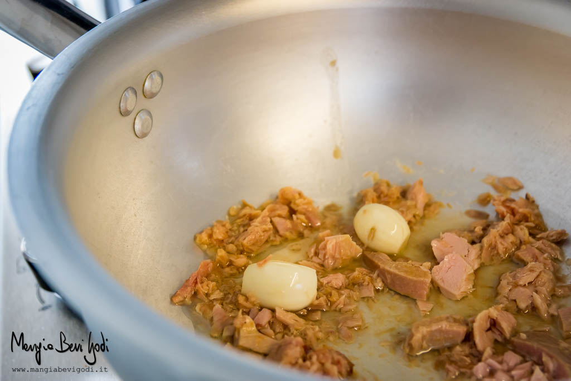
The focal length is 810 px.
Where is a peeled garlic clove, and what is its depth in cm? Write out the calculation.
Location: (281, 284)
Opposite edges: (242, 279), (317, 289)
Size in pixels = √((317 - 242)² + (289 - 279)²) = 76 px
Physical size ≈ 2.8 cm
Distance from the camera = focal length · physical size / size in pixels = 810 · 2.8 / 76 = 29.8 cm
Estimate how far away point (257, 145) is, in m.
0.352
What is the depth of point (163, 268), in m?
0.314
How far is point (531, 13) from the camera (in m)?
0.327
